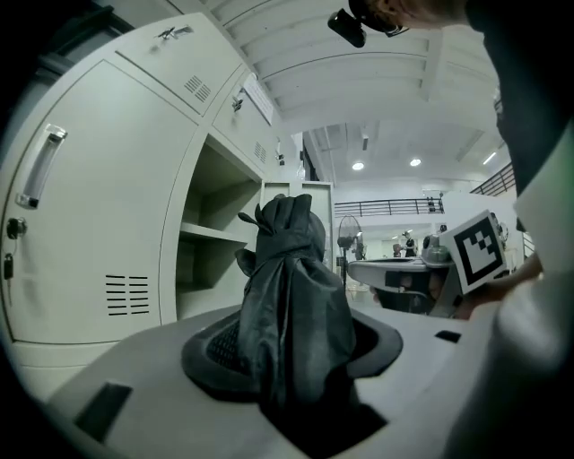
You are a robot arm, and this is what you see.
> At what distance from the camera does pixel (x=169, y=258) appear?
Around 18.3cm.
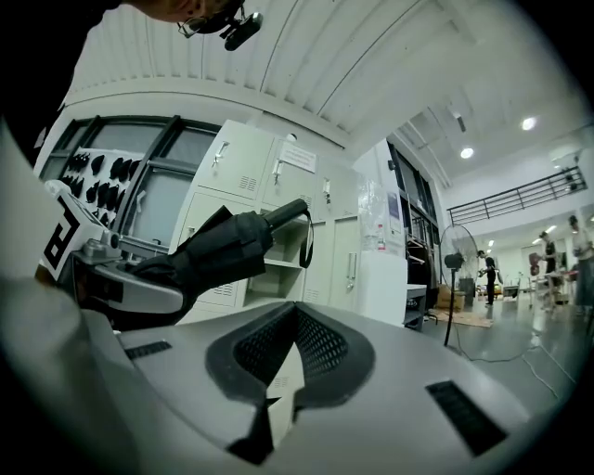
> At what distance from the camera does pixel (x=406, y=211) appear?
Around 260.7cm.
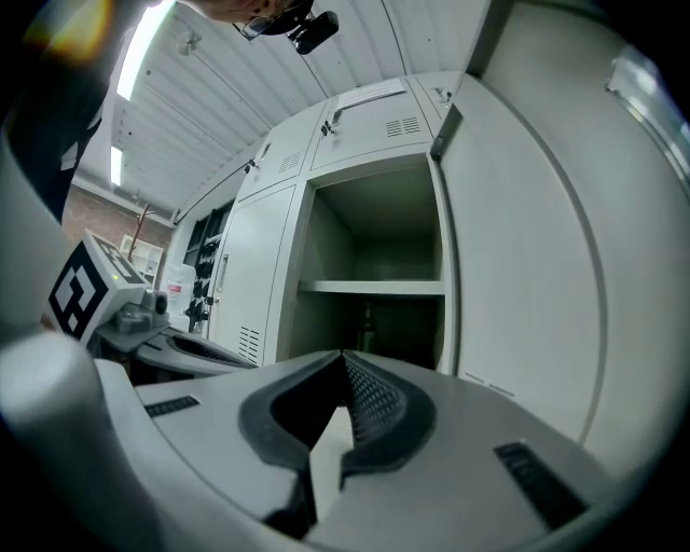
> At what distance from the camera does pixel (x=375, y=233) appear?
Around 55.0cm.
